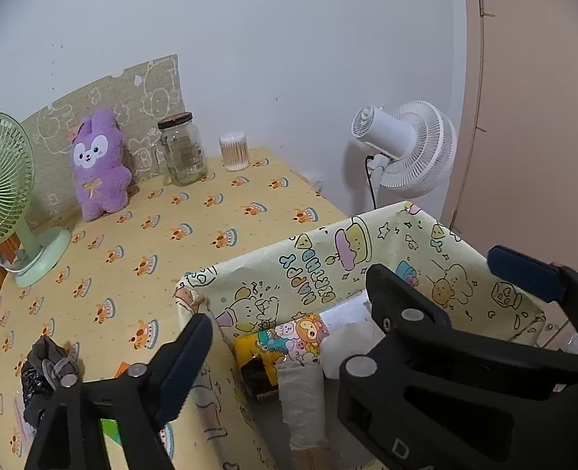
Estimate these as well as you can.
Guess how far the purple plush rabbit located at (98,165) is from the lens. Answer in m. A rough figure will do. 0.41 meters.
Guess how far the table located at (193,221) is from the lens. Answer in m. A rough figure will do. 0.40 meters.
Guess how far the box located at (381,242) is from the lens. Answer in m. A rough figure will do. 0.21 meters.
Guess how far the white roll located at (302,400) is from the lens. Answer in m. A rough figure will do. 0.14 meters.
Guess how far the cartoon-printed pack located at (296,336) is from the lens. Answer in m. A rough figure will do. 0.19 meters.
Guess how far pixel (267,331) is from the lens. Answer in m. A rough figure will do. 0.20 meters.
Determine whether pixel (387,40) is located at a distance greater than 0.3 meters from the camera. Yes.
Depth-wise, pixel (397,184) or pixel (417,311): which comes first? Pixel (417,311).
